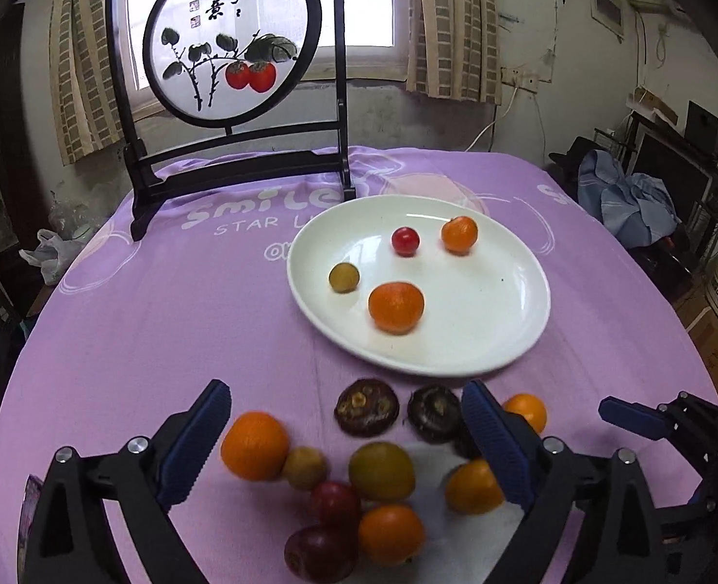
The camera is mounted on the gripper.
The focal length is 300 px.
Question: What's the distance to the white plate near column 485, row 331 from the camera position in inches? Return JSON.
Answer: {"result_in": 10}

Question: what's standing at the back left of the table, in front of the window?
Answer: a black-framed stand with a round painted panel

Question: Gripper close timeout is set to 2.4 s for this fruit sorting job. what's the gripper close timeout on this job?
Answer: 2.4 s

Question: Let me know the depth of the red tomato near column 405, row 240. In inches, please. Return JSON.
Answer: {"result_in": 12}

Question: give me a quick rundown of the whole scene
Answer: Two dark gripper arms with blue pads reach over a table with a purple cloth, where assorted fruit sits in a loose group near the front. A large dish further back holds a few more pieces. Behind the table are a curtained window and some clutter along the sides of the room.

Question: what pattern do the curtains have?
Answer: They're beige with columns of darker rectangular blocks.

